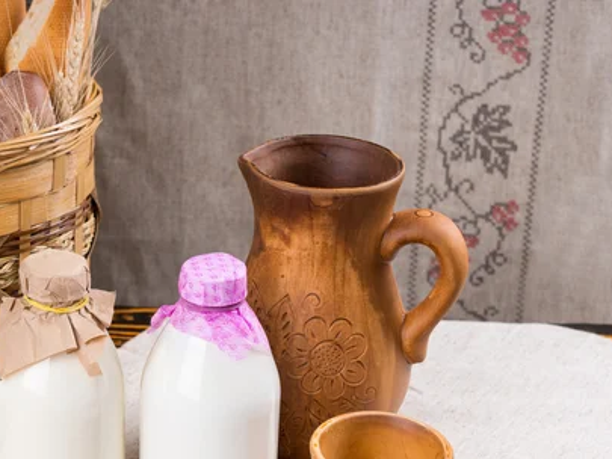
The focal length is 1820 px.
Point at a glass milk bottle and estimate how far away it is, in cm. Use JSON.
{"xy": [56, 406], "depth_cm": 135.5}
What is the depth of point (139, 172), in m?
1.913
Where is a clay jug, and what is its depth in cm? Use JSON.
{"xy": [339, 278], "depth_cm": 143.1}
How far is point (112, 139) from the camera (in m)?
1.898
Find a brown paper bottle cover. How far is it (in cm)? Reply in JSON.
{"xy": [53, 314], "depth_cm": 135.7}
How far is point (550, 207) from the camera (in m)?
1.903
